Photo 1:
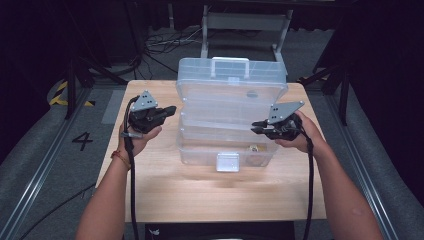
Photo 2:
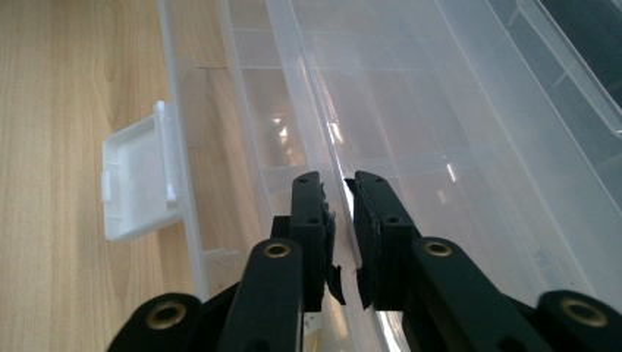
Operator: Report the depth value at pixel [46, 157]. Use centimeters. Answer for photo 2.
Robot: 24.1 cm
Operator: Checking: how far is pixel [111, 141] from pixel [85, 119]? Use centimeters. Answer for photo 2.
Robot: 9.5 cm
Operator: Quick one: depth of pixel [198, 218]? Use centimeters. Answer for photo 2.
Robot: 25.4 cm
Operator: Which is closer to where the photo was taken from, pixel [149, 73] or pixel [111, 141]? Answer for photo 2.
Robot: pixel [111, 141]
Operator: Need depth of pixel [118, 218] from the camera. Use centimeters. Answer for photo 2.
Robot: 17.8 cm
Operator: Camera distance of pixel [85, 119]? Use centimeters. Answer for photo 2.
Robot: 26.5 cm
